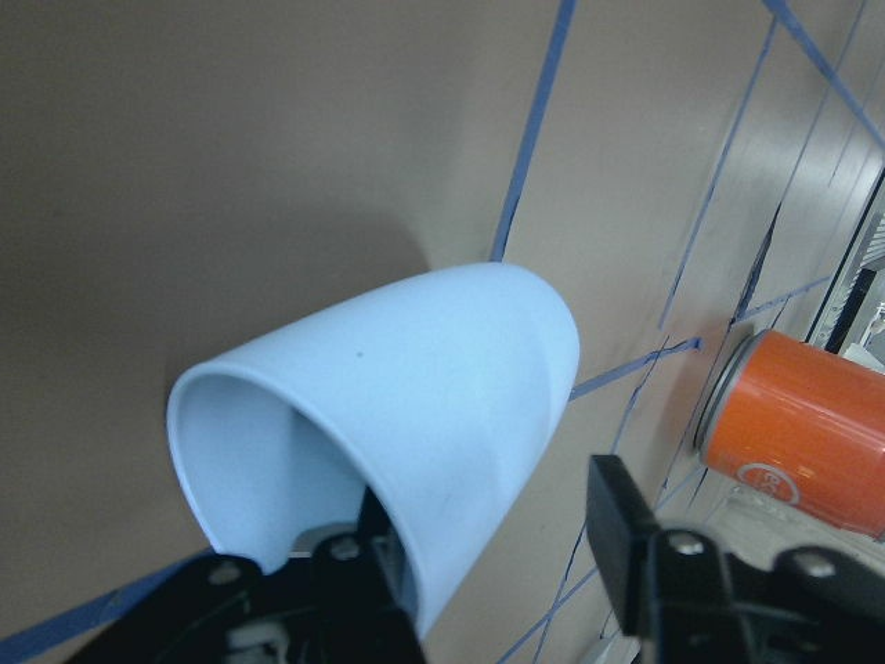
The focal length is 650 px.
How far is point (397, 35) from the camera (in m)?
0.167
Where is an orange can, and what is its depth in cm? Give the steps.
Pixel: (794, 414)
Endpoints: (782, 500), (842, 359)
Span in the image = sqrt((842 - 782)^2 + (500 - 359)^2) = 153 px
Physical span: about 16.5 cm
Distance from the camera = focal length * physical span / span in the image = 650 * 16.5 / 153 = 70.1 cm
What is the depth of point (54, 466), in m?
0.140
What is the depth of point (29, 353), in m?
0.127
